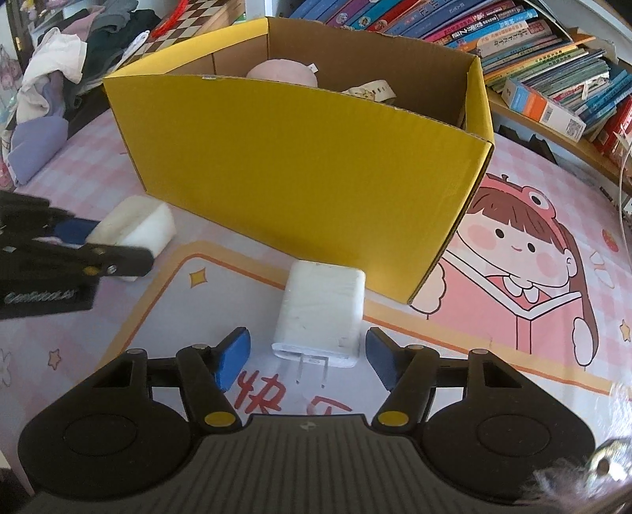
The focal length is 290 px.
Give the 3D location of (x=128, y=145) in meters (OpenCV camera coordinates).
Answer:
(-0.140, -0.092, 0.187)

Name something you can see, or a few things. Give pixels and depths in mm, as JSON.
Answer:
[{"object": "white plug charger", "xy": [322, 316], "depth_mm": 144}, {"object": "pink cartoon mat", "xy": [533, 276], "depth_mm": 190}, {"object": "box", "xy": [300, 174], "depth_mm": 135}]

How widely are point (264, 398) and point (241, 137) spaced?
0.134 m

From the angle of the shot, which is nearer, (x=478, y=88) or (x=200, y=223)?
(x=478, y=88)

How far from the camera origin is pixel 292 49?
268mm

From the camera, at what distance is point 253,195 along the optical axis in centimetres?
16.4

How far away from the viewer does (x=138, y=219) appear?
16.4 cm

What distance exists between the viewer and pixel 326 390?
0.484 feet

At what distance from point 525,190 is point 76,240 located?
0.415 metres

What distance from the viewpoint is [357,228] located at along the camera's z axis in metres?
0.145

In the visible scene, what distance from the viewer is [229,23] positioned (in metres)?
0.372

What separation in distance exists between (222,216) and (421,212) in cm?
13.5

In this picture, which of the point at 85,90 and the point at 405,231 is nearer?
the point at 405,231

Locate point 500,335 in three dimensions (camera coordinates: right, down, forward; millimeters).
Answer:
(130, 49, 163)

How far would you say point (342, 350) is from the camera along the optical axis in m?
0.135

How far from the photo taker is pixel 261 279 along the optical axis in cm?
18.6

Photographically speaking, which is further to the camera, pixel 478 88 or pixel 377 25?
pixel 377 25

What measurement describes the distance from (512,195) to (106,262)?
1.143 feet
